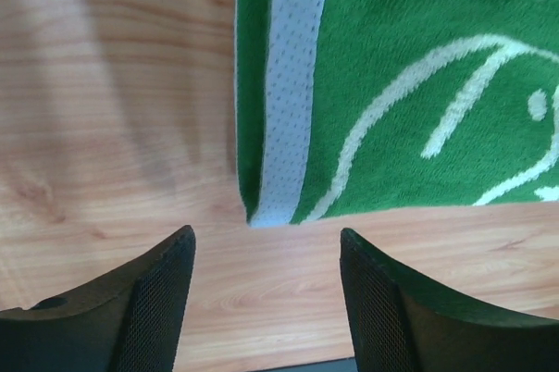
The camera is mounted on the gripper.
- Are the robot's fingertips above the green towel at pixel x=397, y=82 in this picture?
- No.
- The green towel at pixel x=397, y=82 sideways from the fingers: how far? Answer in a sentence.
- Laterally, the green towel at pixel x=397, y=82 lies away from the gripper tips by 0.046 m to the right.
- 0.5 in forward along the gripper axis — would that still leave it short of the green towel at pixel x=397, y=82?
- yes
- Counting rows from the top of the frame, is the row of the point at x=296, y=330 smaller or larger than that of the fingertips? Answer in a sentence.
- The row number is larger for the point at x=296, y=330.
